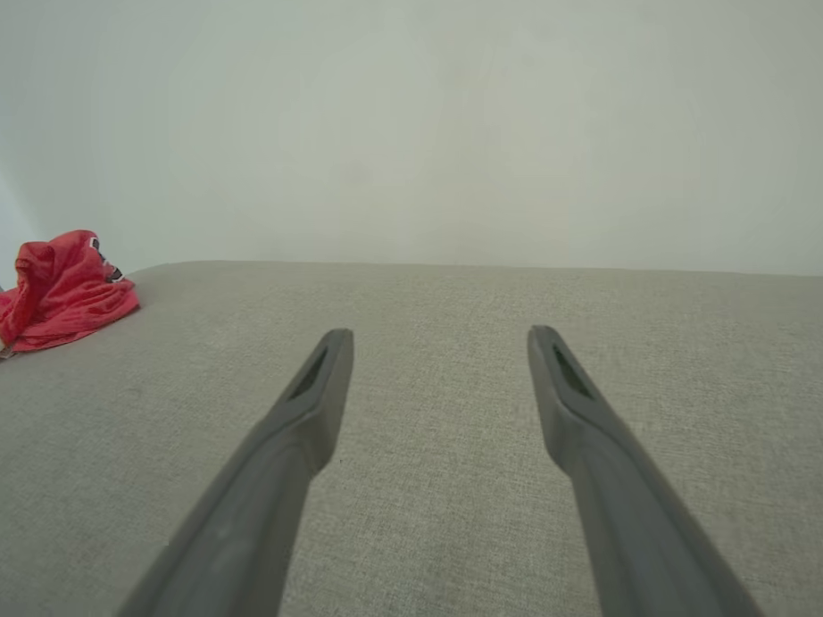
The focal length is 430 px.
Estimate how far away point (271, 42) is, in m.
0.58
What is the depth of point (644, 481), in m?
0.07
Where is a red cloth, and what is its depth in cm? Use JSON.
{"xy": [71, 296], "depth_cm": 40.6}
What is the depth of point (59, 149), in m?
0.81
